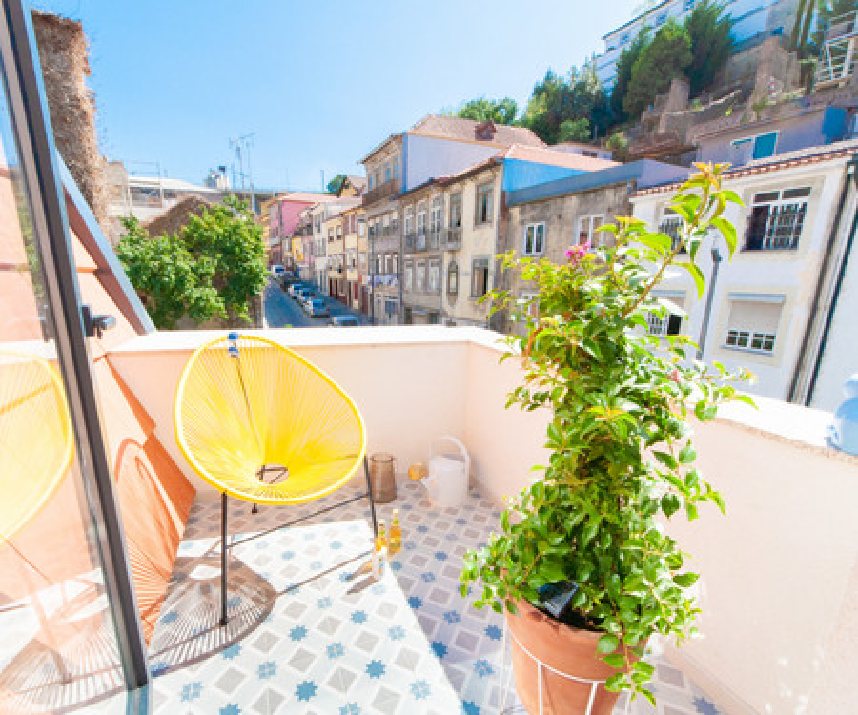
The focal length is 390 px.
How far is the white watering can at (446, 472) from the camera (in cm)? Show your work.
Edges: (455, 437), (440, 509)
Actual size: about 39.7 cm
Size in the image = sqrt((455 - 440)^2 + (509 - 437)^2) = 74 px
Depth = focal length * actual size / size in the image = 390 * 39.7 / 74 = 209.2 cm
